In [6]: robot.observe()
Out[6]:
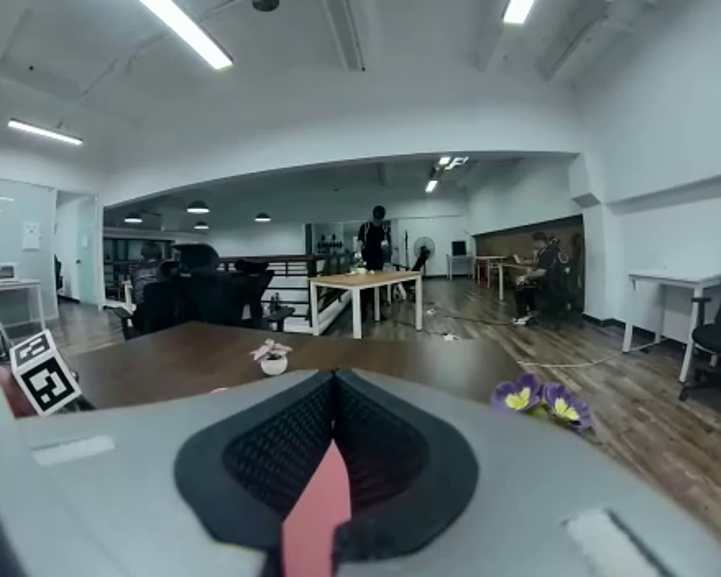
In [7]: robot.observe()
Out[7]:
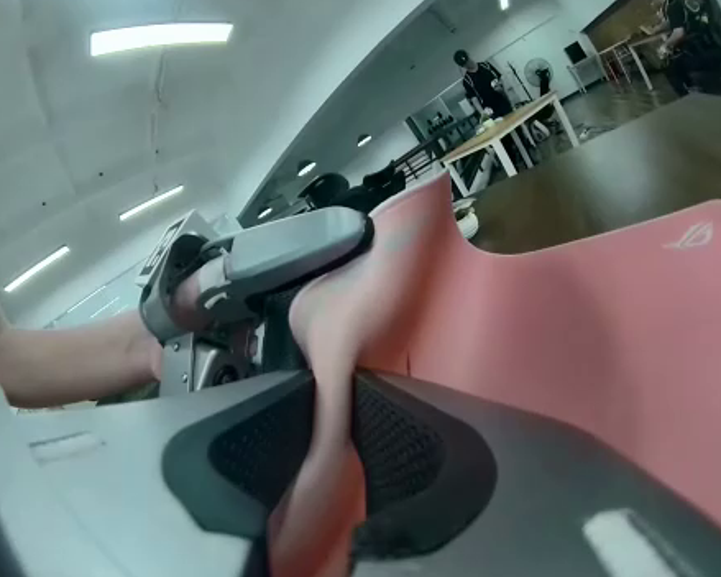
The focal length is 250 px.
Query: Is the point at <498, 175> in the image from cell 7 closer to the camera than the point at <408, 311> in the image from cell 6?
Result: Yes
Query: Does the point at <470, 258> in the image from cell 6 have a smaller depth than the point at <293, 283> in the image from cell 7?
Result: No
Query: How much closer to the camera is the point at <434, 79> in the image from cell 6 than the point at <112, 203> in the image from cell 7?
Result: 0.7 m
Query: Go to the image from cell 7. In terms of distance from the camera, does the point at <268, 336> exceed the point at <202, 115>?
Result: No
